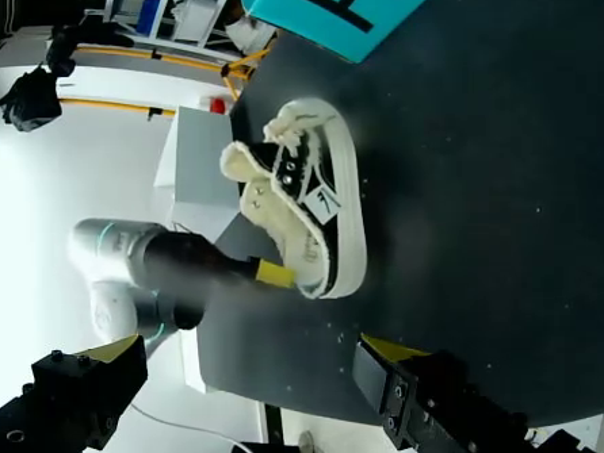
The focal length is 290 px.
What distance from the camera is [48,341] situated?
102.9cm

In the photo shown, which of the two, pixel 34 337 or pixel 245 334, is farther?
pixel 34 337

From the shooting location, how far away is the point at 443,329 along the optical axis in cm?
21.6

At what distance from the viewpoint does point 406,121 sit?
26.7 centimetres

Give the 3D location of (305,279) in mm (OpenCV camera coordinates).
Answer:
(4, 57, 311)

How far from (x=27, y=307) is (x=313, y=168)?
178.0cm

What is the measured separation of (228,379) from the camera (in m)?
0.575

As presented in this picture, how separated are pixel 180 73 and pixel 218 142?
1.861m

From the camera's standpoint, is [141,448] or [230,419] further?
[230,419]

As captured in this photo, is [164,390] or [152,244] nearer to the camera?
[152,244]

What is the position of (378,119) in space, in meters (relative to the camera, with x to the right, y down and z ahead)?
(0.089, -0.119, 0.299)

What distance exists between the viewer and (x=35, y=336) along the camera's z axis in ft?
3.251

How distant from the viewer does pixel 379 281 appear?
28.3 cm

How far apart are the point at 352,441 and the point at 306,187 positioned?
1.329m

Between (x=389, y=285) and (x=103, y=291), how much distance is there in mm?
385

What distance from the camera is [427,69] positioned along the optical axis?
0.788 ft

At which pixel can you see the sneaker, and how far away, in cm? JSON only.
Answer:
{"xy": [308, 198], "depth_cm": 29.0}

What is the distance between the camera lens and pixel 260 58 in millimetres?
2063
